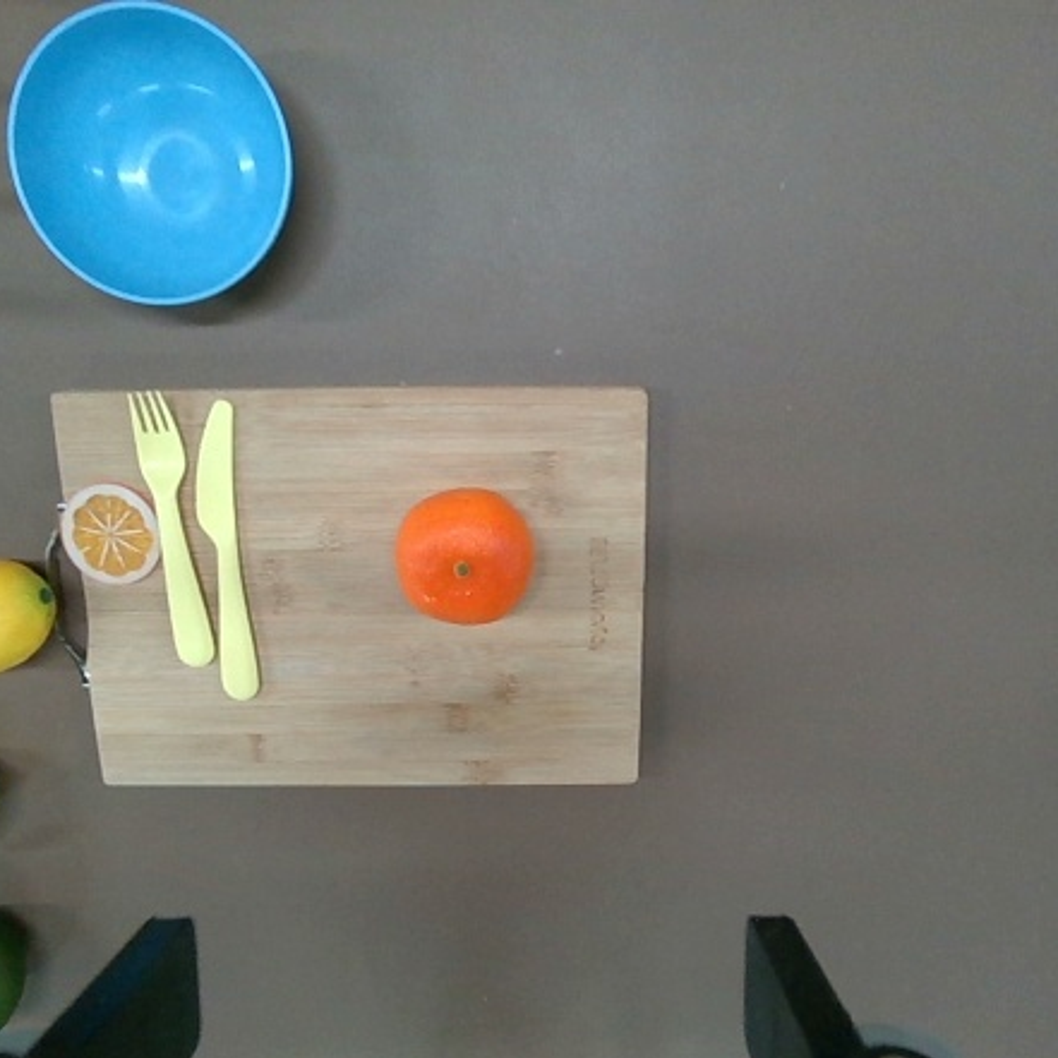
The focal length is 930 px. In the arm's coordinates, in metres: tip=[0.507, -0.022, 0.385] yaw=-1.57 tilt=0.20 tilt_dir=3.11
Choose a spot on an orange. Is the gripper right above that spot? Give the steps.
Orange: at (464, 540)
Going straight down, the gripper lands at: (517, 517)
Error right in the image ≈ -0.026 m
Error up in the image ≈ -0.006 m
Image right, in the arm's axes = (cos(yaw), sin(yaw)) = (cos(-1.57), sin(-1.57)) = (0.001, -1.000)
Image up, in the arm's axes = (-sin(yaw), cos(yaw)) = (1.000, 0.001)
Move = error right · image right + error up · image up = -0.026 · (0.001, -1.000) + (-0.006) · (1.000, 0.001) = (-0.006, 0.026) m
Goal = tip + move = (0.507, -0.022) + (-0.006, 0.026) = (0.501, 0.004) m
Length of the move = √((-0.006)² + 0.026²) = 0.027 m
Lined up (within 0.02 m)? 0.027 ≥ 0.02, so no
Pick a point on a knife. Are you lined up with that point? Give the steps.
Knife: at (214, 473)
Going straight down, the gripper lands at: (517, 517)
Error right in the image ≈ -0.168 m
Error up in the image ≈ 0.022 m
Image right, in the arm's axes = (cos(yaw), sin(yaw)) = (cos(-1.57), sin(-1.57)) = (0.001, -1.000)
Image up, in the arm's axes = (-sin(yaw), cos(yaw)) = (1.000, 0.001)
Move = error right · image right + error up · image up = -0.168 · (0.001, -1.000) + 0.022 · (1.000, 0.001) = (0.022, 0.168) m
Goal = tip + move = (0.507, -0.022) + (0.022, 0.168) = (0.529, 0.146) m
Length of the move = √(0.022² + 0.168²) = 0.169 m
Lined up (within 0.02 m)? 0.169 ≥ 0.02, so no
